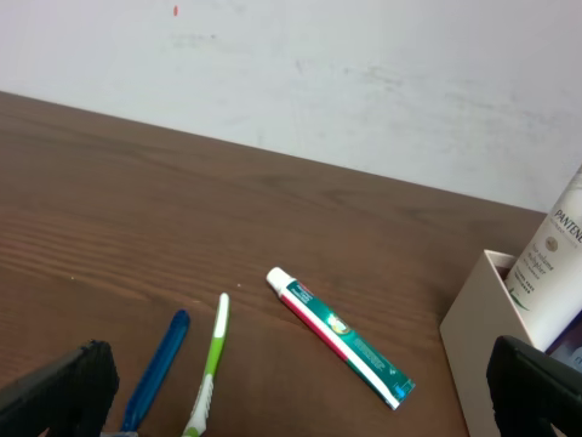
how far the point at (551, 214) from the point at (309, 177)
In inches, please.
13.2
Compared with the point at (309, 177), is the point at (234, 356) closer to the camera? Reply YES or NO.
YES
Please compute the straight-line distance between the point at (289, 327) and the point at (182, 351). In inches, please.
3.4
Find the distance between the point at (317, 52) and the point at (234, 356). In inches, please.
16.3
Need the closer of the point at (182, 351) and the point at (513, 113) to the camera.
point at (182, 351)
